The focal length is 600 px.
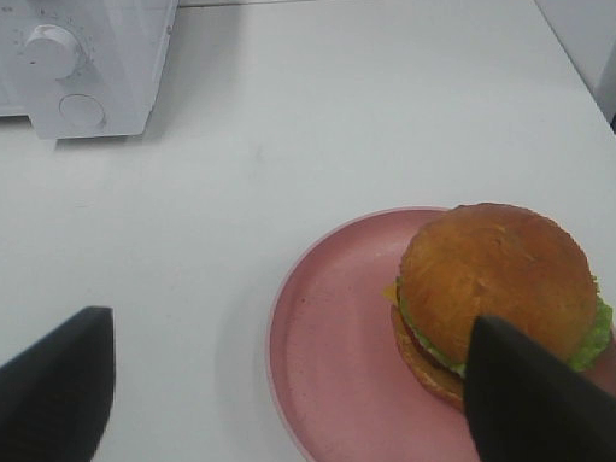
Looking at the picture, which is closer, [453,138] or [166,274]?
[166,274]

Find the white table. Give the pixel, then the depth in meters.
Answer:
(345, 110), 0.553 meters

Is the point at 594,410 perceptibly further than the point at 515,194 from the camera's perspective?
No

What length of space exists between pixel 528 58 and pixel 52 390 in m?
0.595

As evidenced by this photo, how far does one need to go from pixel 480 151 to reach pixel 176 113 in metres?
0.277

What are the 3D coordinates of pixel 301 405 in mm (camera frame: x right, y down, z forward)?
(-4, 104, 367)

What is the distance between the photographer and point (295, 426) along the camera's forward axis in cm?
35.1

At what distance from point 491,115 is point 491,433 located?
0.468m

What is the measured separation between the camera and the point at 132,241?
1.517 ft

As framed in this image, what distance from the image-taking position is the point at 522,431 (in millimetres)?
102

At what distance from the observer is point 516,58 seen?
59.2 centimetres

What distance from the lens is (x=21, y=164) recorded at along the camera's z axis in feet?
1.720

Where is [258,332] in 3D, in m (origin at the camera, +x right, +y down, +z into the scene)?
(-0.033, 0.067, 0.406)

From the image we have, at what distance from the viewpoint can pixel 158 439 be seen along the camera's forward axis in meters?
0.363

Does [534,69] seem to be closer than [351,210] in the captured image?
No

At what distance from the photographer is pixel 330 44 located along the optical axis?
626 millimetres

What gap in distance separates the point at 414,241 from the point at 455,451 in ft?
0.389

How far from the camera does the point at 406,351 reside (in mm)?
365

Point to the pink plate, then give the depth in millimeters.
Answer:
(327, 351), 389 millimeters
